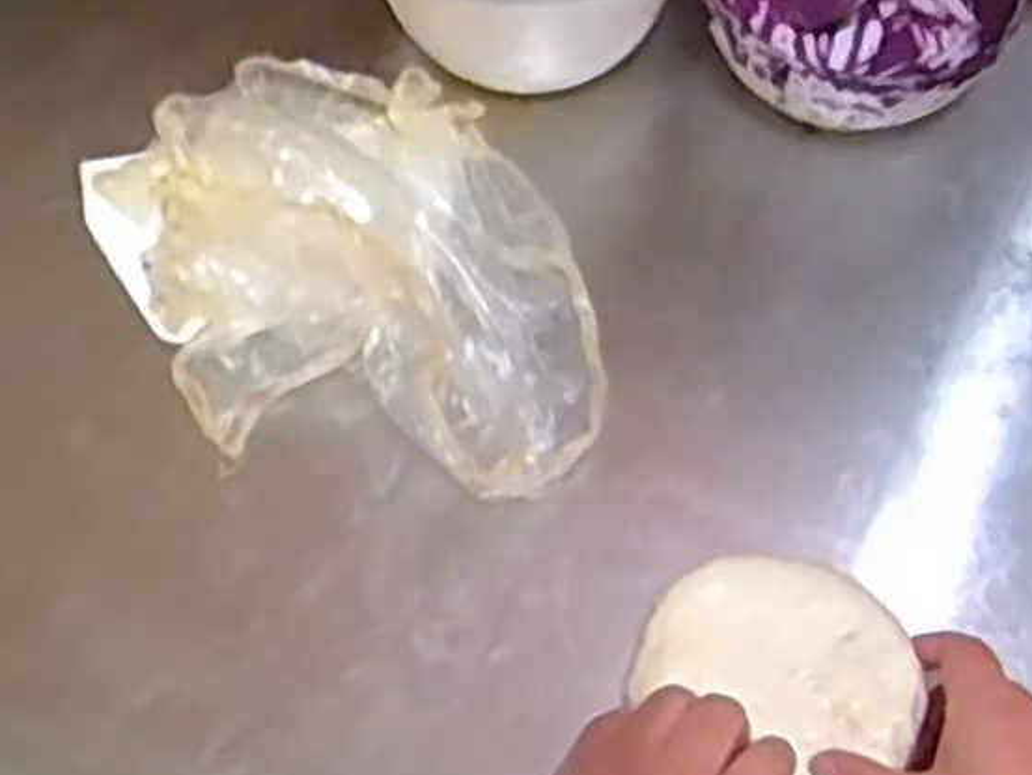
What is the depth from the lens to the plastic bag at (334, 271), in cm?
68.3
